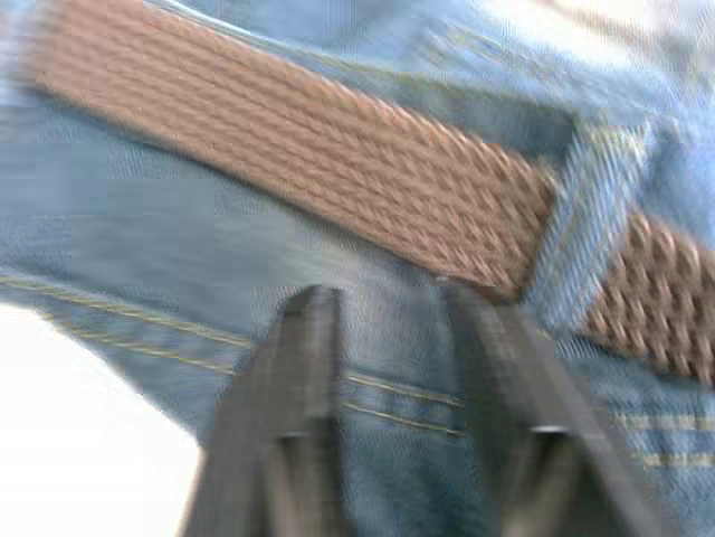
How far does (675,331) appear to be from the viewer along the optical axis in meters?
0.09

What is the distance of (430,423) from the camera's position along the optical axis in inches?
3.69

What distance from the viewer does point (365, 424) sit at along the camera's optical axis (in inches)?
3.76

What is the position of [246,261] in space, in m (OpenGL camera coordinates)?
(-0.029, 0.001, -0.112)

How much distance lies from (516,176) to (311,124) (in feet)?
0.17

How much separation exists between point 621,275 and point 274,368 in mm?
70

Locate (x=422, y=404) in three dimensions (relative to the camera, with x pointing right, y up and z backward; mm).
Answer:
(14, -31, -96)

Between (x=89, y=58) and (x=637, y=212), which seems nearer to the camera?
(x=637, y=212)

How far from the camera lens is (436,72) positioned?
11.4 cm

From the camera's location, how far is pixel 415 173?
0.10 metres

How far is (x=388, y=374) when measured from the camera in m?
0.10

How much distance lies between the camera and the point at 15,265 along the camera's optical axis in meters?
0.11

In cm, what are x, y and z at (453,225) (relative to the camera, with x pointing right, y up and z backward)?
(2.1, 0.9, -9.9)

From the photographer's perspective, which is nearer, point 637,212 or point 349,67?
point 637,212

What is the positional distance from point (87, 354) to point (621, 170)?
0.13m

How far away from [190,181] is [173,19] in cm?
4.3

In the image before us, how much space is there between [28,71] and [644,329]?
16.6 centimetres

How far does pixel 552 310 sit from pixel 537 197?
0.94 inches

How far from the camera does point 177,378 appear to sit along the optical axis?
10.3 centimetres

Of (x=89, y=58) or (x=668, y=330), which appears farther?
(x=89, y=58)

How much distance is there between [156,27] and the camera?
4.55 inches
